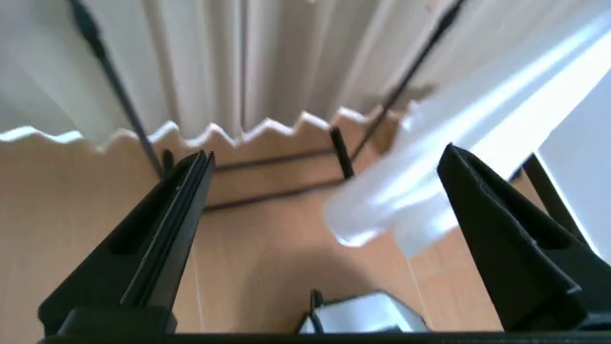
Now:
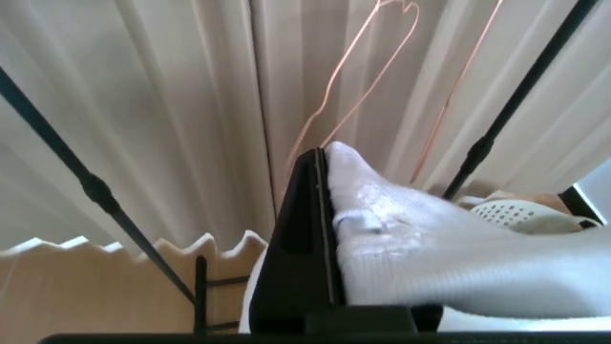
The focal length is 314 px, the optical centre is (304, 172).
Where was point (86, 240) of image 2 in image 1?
[34, 130]
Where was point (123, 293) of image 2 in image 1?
[87, 182]
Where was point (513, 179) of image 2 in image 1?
[458, 80]
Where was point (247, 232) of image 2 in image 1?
[212, 125]
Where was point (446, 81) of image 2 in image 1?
out of view
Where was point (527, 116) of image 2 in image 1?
[483, 11]
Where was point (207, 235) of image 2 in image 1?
[171, 124]
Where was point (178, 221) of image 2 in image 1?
[141, 107]
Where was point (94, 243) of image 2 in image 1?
[44, 133]
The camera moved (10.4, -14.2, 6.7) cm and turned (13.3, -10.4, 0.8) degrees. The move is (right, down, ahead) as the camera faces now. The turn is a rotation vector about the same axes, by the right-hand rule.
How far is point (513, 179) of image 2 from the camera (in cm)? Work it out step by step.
Match in image 1: (458, 80)
Lens distortion: small
With the camera's turn undone = (458, 80) rotated by (-13.3, 10.4, -0.8) degrees = (527, 147)
Shift in y = 147 - 179 = -32 px
Pixels from centre = 147 - 172 = -25 px
Depth = (focal length × move down - pixels from centre × move ahead) / shift = (314 × (-14.2) - (-25) × 6.7) / (-32) = (-4458.8 - (-167.5)) / (-32) = -4291.3 / (-32) = 134.1 cm
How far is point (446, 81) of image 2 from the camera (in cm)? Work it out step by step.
Match in image 1: out of view, so can't triangulate
Estimated depth ≈ 86.9 cm
